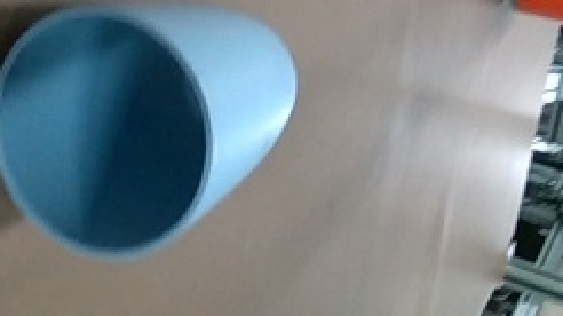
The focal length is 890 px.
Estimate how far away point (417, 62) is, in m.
0.710
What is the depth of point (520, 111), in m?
1.251
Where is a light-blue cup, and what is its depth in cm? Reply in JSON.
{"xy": [133, 113], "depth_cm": 31.3}
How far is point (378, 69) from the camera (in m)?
0.626
